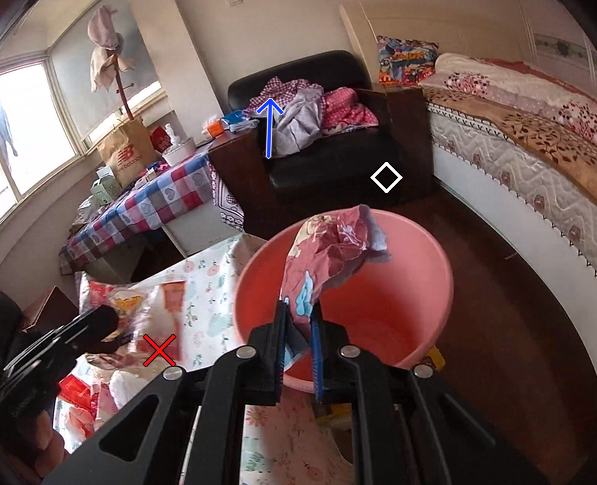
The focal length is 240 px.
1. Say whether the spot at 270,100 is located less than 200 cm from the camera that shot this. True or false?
true
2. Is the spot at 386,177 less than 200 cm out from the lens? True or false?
true
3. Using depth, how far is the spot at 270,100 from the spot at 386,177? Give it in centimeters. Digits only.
73.6
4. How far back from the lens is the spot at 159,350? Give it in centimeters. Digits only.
25.0
